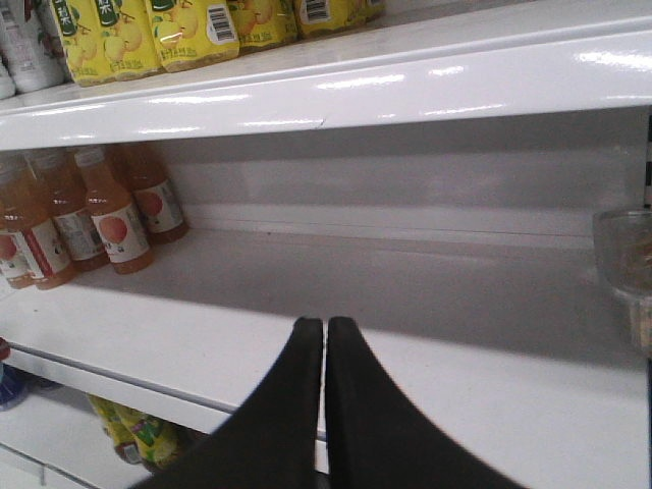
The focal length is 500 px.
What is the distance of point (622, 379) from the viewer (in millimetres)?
426

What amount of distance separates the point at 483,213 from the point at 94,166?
22.34 inches

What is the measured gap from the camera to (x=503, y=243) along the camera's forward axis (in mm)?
635

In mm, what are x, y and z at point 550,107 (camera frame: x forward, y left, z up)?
(211, -93, 50)

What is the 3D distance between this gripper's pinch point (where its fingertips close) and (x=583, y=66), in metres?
0.160

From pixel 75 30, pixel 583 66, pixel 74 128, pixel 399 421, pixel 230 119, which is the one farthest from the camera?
pixel 75 30

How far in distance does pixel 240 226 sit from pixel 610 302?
1.881 feet

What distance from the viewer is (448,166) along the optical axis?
62.7 centimetres

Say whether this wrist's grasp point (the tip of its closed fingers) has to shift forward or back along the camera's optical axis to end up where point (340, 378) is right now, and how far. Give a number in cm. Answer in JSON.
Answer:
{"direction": "back", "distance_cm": 3.1}

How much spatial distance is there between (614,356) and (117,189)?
687 mm

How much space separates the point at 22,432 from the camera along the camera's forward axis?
0.936m

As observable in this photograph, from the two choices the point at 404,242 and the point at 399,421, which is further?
the point at 404,242

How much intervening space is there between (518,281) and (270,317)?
0.973 feet

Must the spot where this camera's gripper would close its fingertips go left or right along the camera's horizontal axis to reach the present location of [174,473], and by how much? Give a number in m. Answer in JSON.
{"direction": "left", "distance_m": 0.018}

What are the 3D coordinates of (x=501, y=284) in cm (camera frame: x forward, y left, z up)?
(58.9, -20.3, -6.5)

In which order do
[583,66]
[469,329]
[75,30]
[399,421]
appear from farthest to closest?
1. [469,329]
2. [75,30]
3. [583,66]
4. [399,421]

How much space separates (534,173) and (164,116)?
42.3 centimetres

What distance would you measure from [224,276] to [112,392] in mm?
224

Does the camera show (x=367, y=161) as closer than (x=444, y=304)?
No

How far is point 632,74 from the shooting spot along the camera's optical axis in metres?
0.194

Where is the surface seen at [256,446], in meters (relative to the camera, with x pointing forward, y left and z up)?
(0.067, 0.009, -0.029)

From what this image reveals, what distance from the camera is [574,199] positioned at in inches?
22.41

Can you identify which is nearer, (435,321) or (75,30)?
(75,30)

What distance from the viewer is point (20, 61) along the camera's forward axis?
25.89 inches

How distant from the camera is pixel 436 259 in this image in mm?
669

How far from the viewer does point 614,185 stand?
1.777 ft

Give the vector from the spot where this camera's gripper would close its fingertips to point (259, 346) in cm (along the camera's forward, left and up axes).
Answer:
(44.9, 7.6, -10.3)
